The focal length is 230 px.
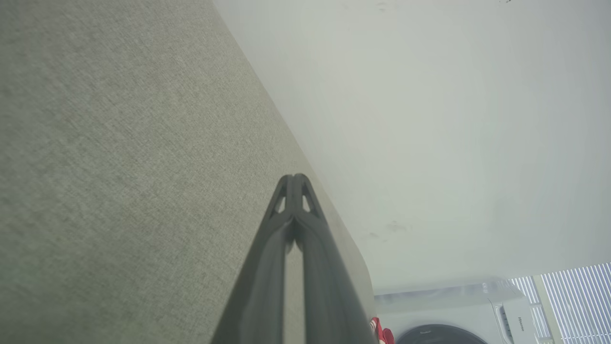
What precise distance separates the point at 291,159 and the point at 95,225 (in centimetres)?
27.5

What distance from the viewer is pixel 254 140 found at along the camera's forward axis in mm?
296

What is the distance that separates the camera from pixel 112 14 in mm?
170

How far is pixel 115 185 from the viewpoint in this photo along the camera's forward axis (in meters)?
0.141

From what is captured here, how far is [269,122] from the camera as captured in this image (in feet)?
1.158

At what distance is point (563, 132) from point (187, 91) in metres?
0.926

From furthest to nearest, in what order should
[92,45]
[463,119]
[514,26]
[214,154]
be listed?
[463,119] > [514,26] > [214,154] > [92,45]

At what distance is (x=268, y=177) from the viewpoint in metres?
0.298

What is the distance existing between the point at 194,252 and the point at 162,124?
0.338 feet

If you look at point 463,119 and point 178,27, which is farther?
point 463,119

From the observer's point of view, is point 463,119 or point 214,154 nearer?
point 214,154

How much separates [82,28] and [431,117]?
2.307 ft

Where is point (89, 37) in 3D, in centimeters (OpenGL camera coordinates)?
(-14.6, 8.4, -14.9)

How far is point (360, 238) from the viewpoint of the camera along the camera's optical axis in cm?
97.5

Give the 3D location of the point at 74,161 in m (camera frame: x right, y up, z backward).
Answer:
(-0.130, 0.001, -0.126)

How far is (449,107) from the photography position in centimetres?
62.4

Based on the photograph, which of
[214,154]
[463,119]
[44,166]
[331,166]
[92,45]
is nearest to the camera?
[44,166]

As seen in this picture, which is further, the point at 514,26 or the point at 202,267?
the point at 514,26

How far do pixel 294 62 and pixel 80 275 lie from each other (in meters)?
0.584

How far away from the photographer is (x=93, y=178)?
0.132m

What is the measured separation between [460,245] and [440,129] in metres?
0.567

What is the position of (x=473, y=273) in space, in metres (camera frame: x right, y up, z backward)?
(0.750, -0.499, -1.027)

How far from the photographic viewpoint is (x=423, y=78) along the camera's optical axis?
1.934 feet
